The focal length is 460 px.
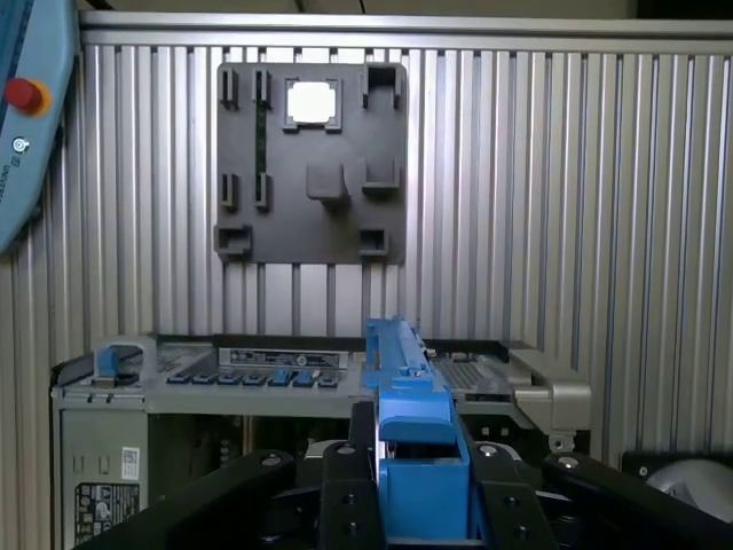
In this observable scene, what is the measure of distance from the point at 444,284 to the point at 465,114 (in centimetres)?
19.5

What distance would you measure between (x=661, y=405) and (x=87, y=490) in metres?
0.578

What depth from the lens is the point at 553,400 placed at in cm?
34.2

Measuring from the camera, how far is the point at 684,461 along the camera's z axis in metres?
0.513

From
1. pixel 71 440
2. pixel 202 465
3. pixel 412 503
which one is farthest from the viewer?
pixel 202 465

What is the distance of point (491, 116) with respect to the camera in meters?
0.512

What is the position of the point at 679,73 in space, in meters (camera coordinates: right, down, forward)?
(0.354, -0.234, 0.507)

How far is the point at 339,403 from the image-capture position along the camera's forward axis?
1.108 feet

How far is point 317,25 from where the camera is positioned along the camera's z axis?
497 mm

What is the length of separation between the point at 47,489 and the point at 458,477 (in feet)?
1.938

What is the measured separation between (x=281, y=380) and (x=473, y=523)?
27.8 centimetres

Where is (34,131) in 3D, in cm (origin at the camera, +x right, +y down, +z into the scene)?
(-34.3, -15.6, 46.5)

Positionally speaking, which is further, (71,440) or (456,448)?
(71,440)

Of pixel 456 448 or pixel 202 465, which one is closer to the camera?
pixel 456 448

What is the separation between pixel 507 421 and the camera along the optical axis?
36.7 centimetres

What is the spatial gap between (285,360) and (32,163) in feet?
1.093

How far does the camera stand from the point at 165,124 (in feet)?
1.647

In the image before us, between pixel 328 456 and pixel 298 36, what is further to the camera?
pixel 298 36

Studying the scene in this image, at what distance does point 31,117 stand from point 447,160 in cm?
44.1

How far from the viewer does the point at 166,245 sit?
1.635ft

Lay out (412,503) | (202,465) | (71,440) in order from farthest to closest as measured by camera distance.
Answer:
(202,465) > (71,440) > (412,503)

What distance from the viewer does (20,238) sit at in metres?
0.495

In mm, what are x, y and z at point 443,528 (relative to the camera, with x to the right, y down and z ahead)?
(19, 60, 108)
